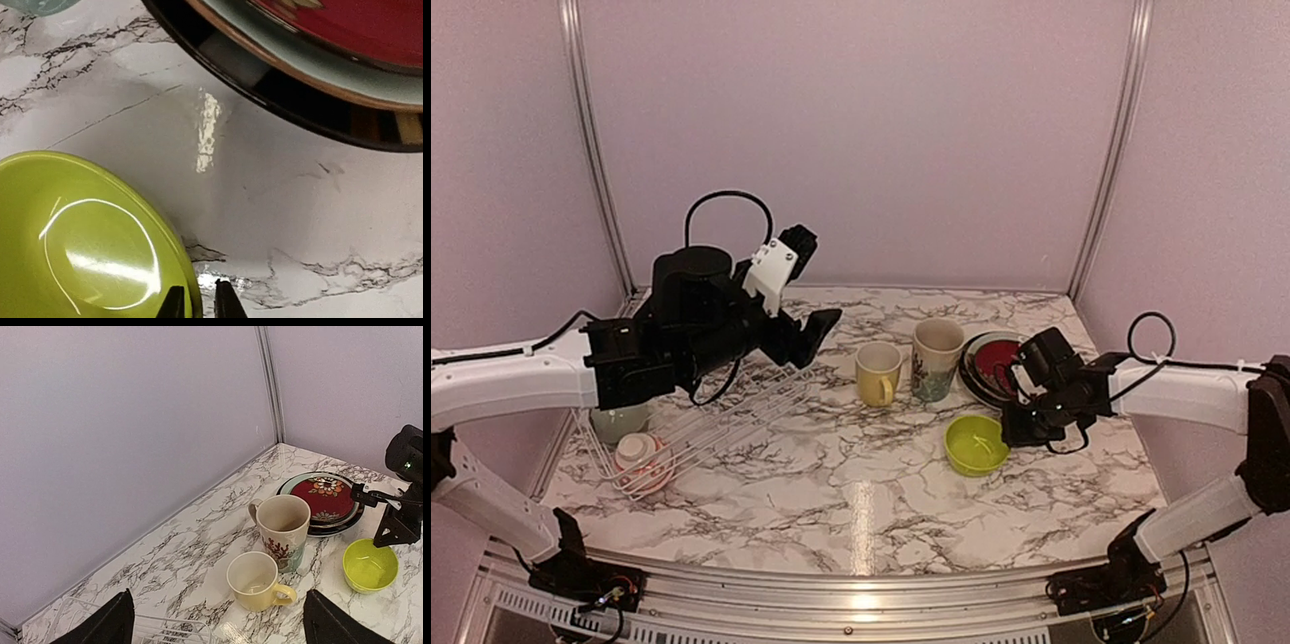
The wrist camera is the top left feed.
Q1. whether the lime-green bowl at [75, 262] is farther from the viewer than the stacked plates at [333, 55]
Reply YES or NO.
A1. YES.

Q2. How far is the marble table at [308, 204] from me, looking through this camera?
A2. 13.1 centimeters.

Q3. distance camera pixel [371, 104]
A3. 8.1 centimeters.

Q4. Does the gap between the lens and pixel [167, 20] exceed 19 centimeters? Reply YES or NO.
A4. NO.

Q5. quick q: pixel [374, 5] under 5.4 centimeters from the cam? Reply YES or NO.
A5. NO.

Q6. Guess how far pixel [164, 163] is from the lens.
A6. 13.4 centimeters.

